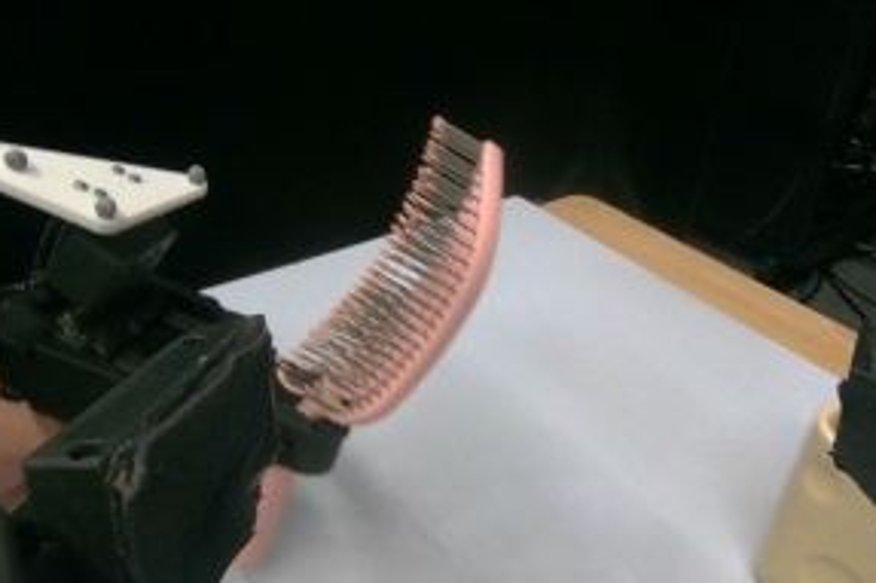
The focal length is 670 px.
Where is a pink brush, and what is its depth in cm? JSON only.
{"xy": [373, 346], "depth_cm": 23.4}
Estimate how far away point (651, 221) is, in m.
1.67
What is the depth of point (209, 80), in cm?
98.7
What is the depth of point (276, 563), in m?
0.34
